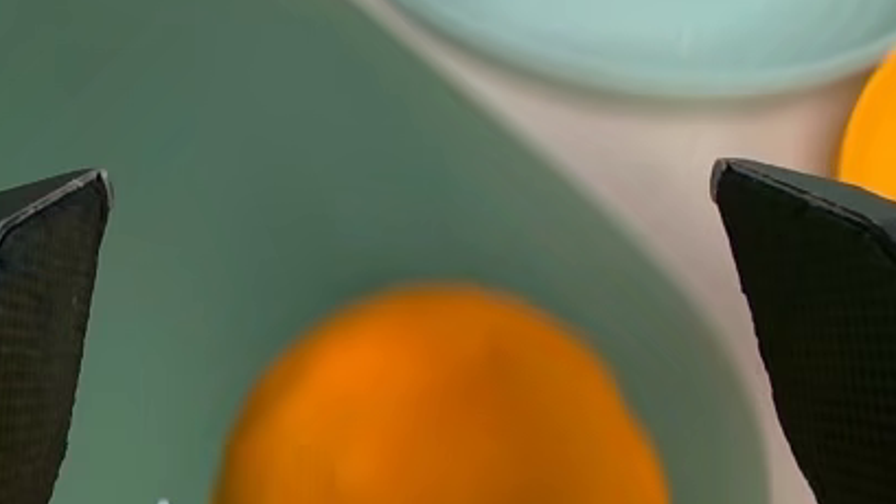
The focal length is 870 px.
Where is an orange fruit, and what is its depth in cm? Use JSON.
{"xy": [445, 480], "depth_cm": 11.9}
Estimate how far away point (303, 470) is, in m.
0.123
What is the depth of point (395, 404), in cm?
12.6
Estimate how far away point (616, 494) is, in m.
0.120
